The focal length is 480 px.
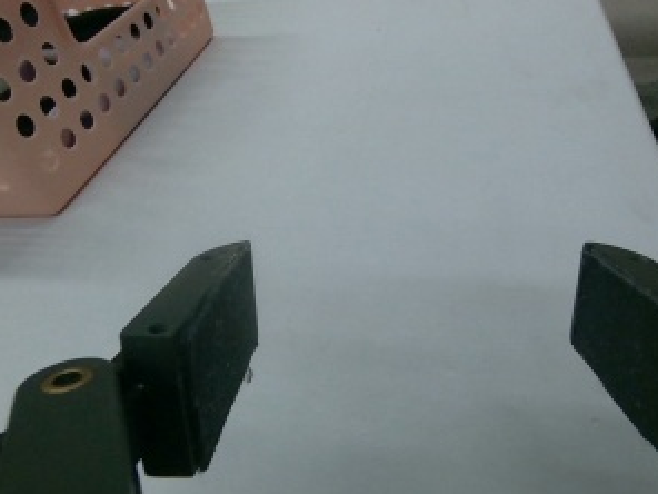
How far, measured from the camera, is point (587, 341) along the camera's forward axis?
0.089 m

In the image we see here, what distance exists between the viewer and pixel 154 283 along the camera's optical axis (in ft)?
0.594

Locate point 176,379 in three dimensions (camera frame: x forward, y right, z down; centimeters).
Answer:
(6.8, -2.1, 1.8)

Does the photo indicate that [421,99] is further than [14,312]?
Yes

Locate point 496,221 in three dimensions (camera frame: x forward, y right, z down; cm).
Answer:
(16.5, 5.9, -0.9)

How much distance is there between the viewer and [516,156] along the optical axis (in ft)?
0.616

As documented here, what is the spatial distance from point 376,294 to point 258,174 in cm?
9.1

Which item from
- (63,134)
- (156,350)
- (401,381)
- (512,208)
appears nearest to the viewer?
(156,350)

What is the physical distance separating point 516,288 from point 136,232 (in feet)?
0.492

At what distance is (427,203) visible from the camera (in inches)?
7.06

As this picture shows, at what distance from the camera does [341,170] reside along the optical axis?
0.206 meters

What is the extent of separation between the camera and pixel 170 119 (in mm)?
272

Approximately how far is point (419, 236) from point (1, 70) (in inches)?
6.58

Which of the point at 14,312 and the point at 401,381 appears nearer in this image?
the point at 401,381

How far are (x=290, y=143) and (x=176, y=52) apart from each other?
0.123 metres

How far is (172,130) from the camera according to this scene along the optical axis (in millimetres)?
263

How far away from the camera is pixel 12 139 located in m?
0.200

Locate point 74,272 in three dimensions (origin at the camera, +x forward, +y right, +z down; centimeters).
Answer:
(19.5, -9.7, 1.0)

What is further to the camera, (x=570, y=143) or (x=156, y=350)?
(x=570, y=143)

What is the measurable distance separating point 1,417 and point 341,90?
19.9 cm

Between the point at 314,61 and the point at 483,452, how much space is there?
0.242 meters

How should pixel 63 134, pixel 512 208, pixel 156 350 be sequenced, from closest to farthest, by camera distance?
pixel 156 350
pixel 512 208
pixel 63 134

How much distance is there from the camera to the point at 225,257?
0.093 meters
